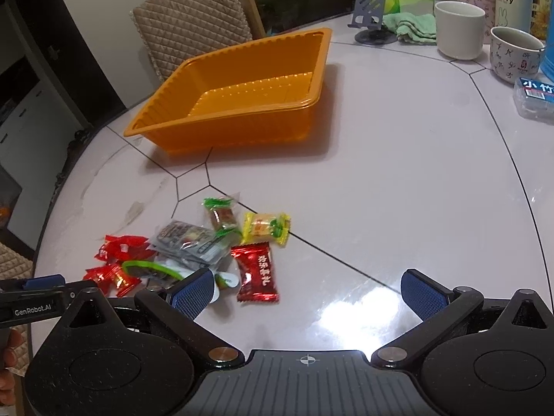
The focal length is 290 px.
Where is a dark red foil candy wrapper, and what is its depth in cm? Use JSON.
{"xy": [253, 258], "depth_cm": 24.1}
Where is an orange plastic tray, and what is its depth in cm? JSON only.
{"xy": [251, 92], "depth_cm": 43.2}
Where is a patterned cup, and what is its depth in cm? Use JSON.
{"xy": [516, 52], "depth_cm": 27.0}
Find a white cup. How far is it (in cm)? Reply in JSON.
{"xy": [461, 22], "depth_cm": 31.8}
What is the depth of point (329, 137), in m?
0.33
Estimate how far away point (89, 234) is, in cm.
33.4
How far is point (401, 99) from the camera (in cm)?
34.4
